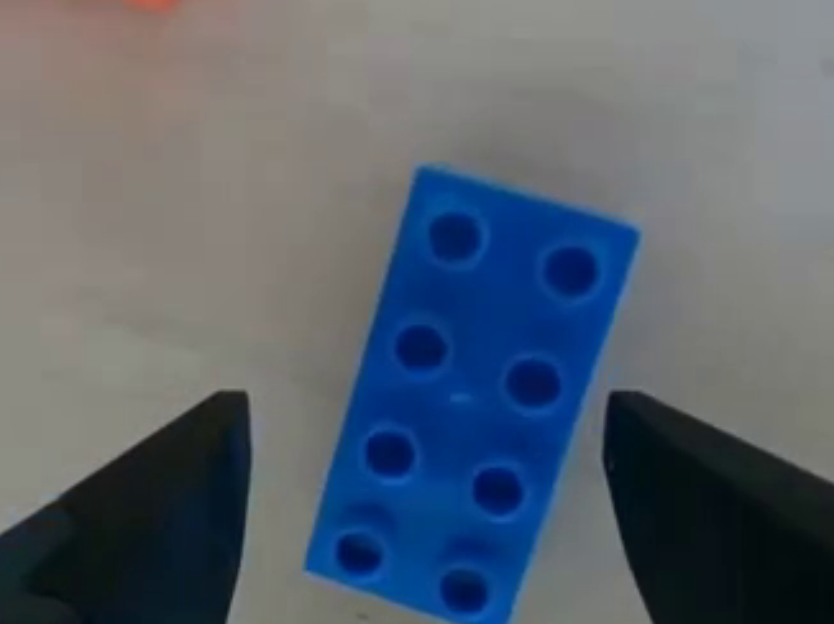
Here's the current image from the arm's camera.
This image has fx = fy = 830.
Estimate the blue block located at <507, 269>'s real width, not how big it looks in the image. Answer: 1.2 in
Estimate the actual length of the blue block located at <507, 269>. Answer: 2.4 in
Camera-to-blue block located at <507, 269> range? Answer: 4.5 in
